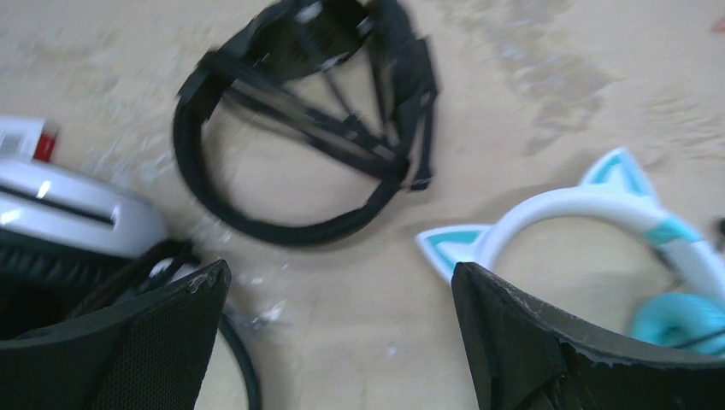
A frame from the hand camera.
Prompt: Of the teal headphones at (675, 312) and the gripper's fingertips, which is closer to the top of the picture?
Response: the gripper's fingertips

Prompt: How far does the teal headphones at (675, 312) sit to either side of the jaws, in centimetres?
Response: right: 19.9cm

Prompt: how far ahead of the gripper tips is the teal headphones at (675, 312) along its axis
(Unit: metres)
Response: about 0.023m

